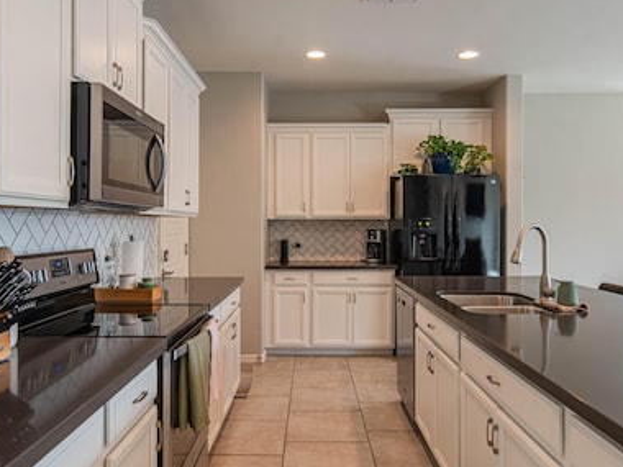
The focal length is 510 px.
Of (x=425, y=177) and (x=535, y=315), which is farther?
(x=425, y=177)

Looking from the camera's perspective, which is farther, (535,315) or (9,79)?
(535,315)

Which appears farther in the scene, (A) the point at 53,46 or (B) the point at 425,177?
(B) the point at 425,177

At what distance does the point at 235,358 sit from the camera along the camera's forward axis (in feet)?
10.8

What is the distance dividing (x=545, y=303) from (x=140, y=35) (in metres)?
2.19

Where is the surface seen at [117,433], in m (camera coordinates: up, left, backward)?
(-0.52, 0.50, -1.30)

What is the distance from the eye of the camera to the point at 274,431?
309 cm

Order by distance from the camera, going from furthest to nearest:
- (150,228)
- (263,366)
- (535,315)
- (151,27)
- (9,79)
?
(263,366) > (150,228) > (151,27) > (535,315) > (9,79)

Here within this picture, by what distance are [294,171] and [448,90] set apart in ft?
6.10

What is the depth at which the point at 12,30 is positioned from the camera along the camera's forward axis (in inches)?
54.5

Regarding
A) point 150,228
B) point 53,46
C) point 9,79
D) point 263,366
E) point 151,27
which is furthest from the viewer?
point 263,366

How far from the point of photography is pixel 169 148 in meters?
2.95

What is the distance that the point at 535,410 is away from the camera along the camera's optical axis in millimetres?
1319

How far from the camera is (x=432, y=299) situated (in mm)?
2515

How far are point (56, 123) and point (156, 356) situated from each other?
80 cm

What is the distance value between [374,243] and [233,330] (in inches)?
99.6

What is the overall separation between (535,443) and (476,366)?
1.63 ft

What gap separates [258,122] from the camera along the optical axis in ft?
15.7

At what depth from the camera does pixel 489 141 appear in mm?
5222

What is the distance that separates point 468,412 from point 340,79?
388 centimetres

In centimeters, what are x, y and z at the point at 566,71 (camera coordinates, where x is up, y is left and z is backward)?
(152, -239, -492)

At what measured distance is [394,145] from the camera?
5248mm

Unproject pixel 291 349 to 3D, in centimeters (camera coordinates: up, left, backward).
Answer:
(-115, 20, -502)
